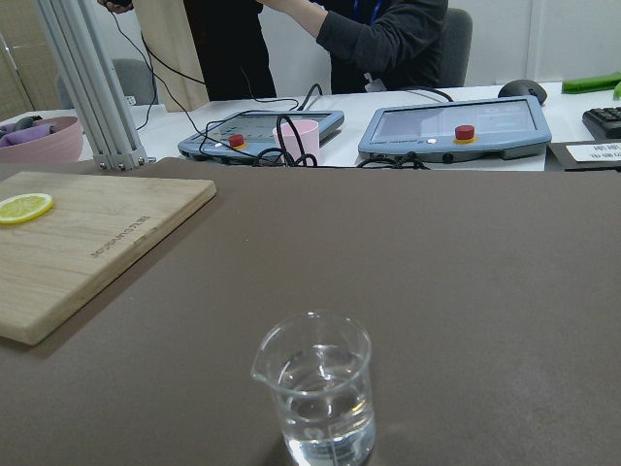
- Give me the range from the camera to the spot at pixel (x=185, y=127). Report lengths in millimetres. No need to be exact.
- About 1137mm from the camera.
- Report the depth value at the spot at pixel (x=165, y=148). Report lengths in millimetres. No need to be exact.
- Approximately 1011mm.
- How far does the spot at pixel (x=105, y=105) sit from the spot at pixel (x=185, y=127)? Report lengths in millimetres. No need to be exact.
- About 599mm apart.
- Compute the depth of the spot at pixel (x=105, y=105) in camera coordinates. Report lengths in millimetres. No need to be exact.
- Around 551mm.
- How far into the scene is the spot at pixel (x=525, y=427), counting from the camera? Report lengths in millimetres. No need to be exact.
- Depth: 212mm.
